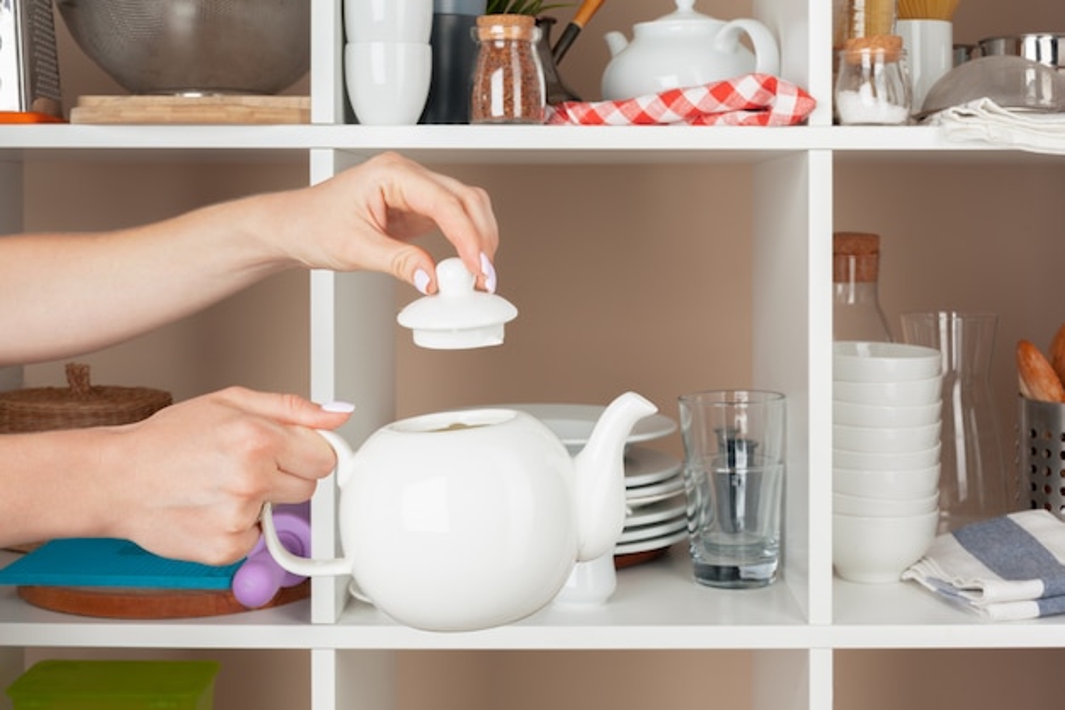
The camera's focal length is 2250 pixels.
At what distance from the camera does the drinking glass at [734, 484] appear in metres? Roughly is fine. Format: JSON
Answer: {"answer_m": 1.9}
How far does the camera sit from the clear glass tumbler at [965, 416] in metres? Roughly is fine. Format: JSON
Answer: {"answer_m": 2.0}
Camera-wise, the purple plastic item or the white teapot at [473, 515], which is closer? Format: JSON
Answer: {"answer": "white teapot"}
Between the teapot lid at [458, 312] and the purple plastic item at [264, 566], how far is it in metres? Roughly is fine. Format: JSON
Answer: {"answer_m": 0.5}
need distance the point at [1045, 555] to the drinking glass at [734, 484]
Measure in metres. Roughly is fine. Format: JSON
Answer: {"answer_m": 0.3}
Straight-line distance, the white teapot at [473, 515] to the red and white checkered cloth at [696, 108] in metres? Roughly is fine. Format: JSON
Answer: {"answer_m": 0.5}
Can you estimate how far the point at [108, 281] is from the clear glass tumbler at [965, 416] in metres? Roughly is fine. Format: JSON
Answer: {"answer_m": 0.8}
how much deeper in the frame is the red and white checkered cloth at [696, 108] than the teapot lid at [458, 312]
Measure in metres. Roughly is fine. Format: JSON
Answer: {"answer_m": 0.4}
